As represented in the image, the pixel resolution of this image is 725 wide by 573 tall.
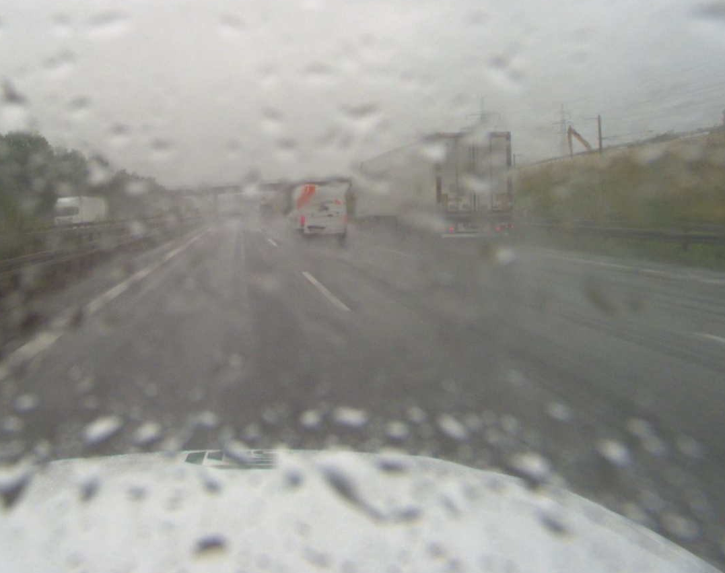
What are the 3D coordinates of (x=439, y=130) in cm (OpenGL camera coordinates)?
(238, 518, -2221)

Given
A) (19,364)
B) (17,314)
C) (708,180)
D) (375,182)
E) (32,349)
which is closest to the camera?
(19,364)

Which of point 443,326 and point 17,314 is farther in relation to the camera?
point 443,326

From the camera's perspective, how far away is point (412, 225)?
893 inches

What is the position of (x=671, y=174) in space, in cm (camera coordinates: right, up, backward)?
(1280, 499, -3098)

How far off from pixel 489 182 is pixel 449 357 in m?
5.85

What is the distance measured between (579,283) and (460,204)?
4.39 metres

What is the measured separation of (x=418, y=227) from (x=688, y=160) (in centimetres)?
1540

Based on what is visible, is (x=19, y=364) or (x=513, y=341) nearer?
(x=19, y=364)

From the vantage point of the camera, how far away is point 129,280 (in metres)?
13.6

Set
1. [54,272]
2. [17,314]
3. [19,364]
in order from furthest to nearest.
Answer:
1. [54,272]
2. [17,314]
3. [19,364]

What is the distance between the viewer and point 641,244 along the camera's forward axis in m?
22.3

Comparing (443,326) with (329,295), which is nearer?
(329,295)

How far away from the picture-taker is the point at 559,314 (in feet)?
74.9

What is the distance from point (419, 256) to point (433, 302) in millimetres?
1593

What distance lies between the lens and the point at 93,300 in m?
10.3

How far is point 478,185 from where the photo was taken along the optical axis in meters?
22.8

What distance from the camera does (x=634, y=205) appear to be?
94.9 feet

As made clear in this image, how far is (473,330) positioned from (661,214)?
29.9 ft

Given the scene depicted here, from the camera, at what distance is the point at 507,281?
74.6 ft

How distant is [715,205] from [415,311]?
10.5 m

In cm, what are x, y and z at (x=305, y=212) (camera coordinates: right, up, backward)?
(-237, 287, -2536)

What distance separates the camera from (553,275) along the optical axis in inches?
900
